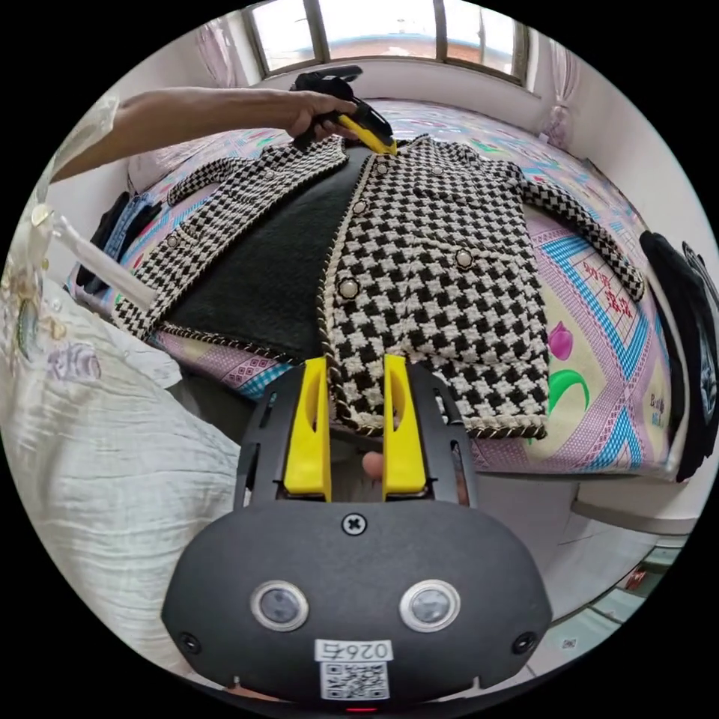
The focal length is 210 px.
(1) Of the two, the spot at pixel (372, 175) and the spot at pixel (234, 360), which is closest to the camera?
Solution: The spot at pixel (234, 360)
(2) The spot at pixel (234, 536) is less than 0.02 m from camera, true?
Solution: No
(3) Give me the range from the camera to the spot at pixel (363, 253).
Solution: 0.213 m
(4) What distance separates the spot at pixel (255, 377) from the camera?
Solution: 0.203 m
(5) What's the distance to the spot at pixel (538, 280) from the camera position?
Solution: 0.181 m
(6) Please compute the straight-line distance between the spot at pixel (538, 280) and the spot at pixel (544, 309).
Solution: 0.040 m
